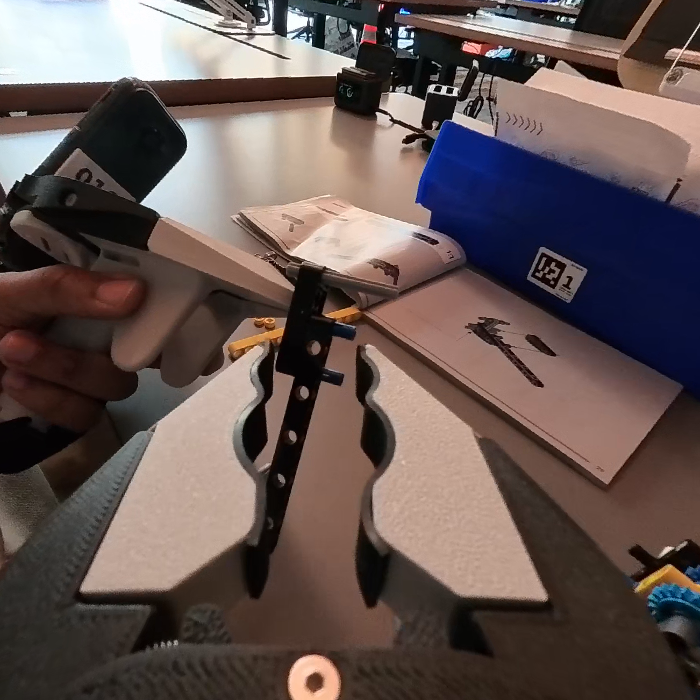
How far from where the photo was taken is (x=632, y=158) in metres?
0.29

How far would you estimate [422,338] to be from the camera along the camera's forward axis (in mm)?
314

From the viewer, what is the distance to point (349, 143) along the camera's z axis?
64.7cm

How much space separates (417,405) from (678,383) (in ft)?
0.96

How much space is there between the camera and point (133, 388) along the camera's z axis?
0.676ft

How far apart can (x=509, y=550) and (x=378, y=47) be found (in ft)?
2.85

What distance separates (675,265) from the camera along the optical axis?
0.29 meters

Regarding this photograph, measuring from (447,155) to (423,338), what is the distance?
17.5 centimetres

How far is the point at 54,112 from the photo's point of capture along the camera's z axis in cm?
61.2

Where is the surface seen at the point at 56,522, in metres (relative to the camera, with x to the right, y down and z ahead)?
(-0.050, 0.030, 0.067)

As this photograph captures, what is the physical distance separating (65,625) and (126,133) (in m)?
0.25

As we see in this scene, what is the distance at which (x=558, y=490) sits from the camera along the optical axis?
0.23 meters

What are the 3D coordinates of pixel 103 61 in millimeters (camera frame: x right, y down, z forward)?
(-413, -474, 734)

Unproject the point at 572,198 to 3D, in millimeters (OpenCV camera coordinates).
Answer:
(151, -101, 322)

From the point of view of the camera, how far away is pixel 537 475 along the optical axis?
0.24 m

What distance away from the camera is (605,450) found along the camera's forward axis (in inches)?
10.04
